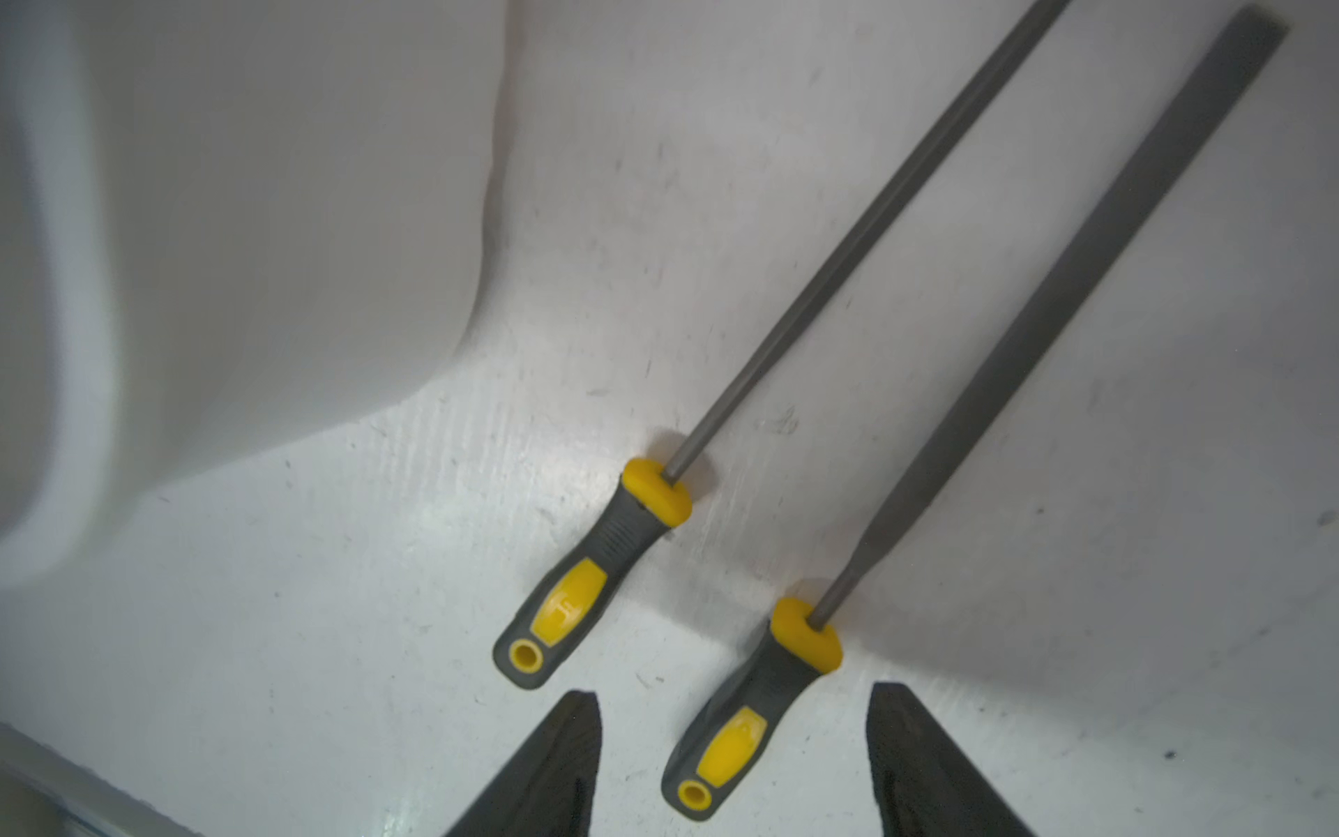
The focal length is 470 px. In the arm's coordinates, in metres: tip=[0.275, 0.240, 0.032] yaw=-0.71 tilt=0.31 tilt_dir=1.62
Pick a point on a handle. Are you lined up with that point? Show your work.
Handle: at (648, 507)
Where the gripper would land: (726, 646)
Offset right in the picture ~ -0.016 m
Offset up in the picture ~ 0.035 m
Picture right, in the arm's axes = (cos(yaw), sin(yaw)) = (cos(-0.71), sin(-0.71)) = (0.758, -0.652)
Picture up, in the arm's axes = (-sin(yaw), cos(yaw)) = (0.652, 0.758)
Move = offset right * picture right + offset up * picture up = -0.016 * (0.758, -0.652) + 0.035 * (0.652, 0.758) = (0.011, 0.037) m
Target = tip + move = (0.275, 0.240) + (0.011, 0.037) = (0.286, 0.277) m
Distance to move = sqrt(0.011**2 + 0.037**2) = 0.039 m
Lined up (within 0.02 m)? 0.039 >= 0.02, so no
